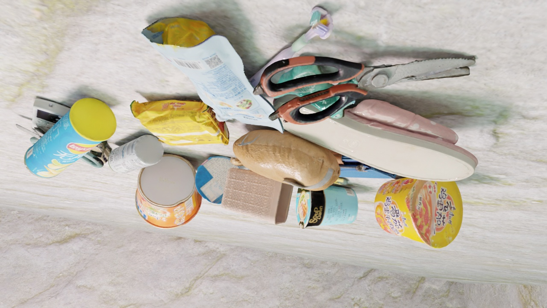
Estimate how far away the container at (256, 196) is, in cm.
73.8
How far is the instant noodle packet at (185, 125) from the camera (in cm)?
60.3
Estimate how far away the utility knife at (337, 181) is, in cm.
83.8
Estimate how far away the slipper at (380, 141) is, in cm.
52.1
